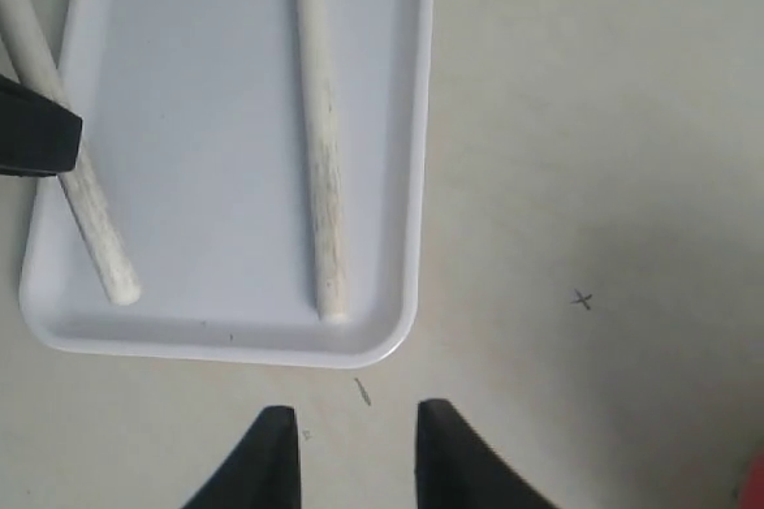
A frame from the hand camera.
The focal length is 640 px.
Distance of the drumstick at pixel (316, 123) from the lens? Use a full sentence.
The image puts the drumstick at pixel (316, 123) at a depth of 32.5 cm.

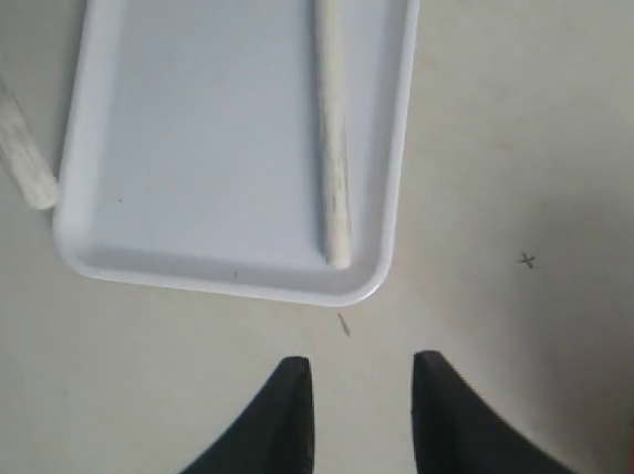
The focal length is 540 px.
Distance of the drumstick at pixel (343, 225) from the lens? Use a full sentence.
The image puts the drumstick at pixel (343, 225) at a depth of 31.3 cm.

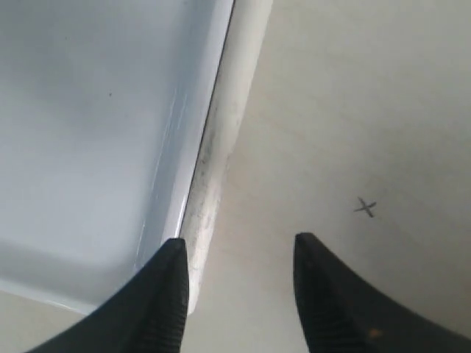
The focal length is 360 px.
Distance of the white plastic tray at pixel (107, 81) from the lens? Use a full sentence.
The image puts the white plastic tray at a depth of 16.5 cm.

